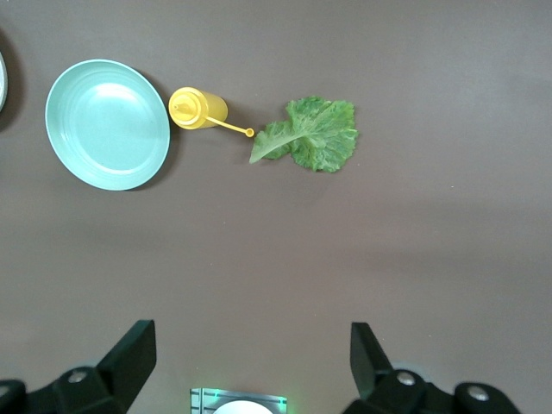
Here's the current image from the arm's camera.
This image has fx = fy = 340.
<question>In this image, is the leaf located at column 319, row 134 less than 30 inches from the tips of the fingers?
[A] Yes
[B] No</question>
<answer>[A] Yes</answer>
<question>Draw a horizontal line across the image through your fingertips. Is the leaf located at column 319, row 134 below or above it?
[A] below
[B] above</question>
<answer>[B] above</answer>
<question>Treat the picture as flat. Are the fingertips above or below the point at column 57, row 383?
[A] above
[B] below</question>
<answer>[A] above</answer>
